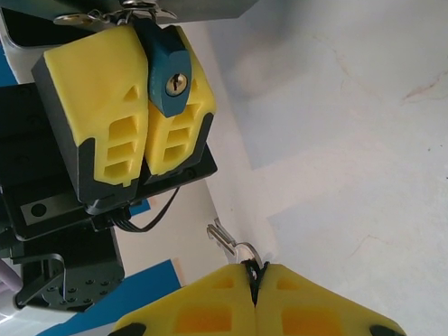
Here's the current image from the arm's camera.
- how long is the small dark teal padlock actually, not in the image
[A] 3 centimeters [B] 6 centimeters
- A
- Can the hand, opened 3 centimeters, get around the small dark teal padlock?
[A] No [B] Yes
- B
